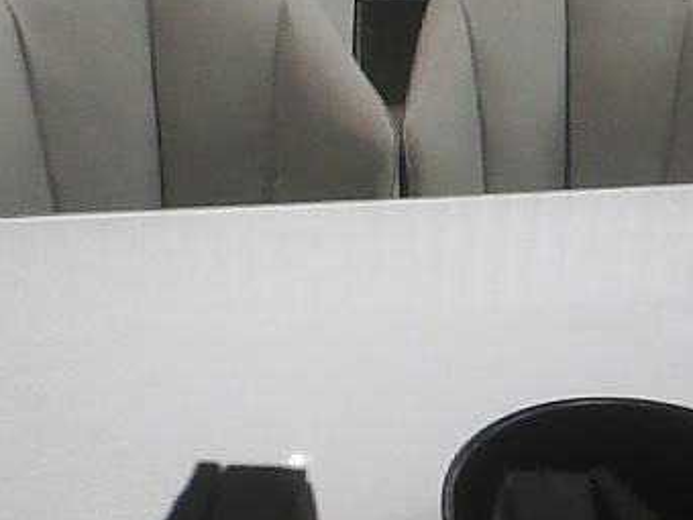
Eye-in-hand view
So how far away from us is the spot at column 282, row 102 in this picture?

112.1 cm.

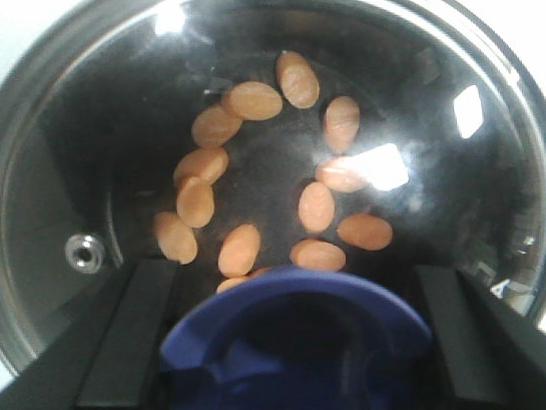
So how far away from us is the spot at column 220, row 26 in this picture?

19.1 cm.

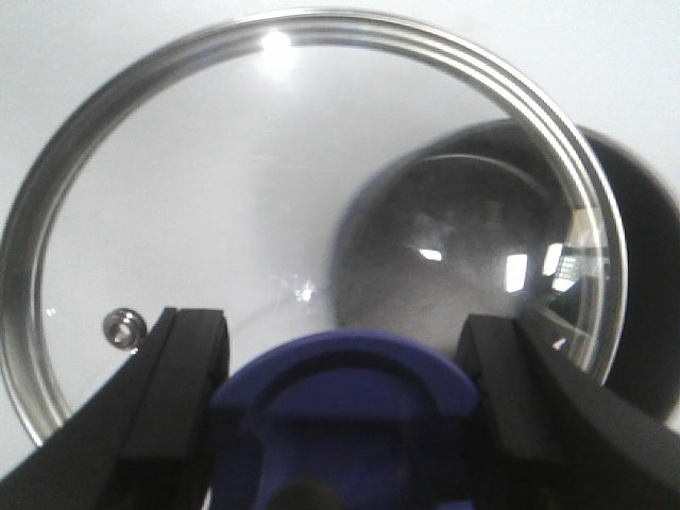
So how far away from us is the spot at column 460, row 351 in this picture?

10.9 cm.

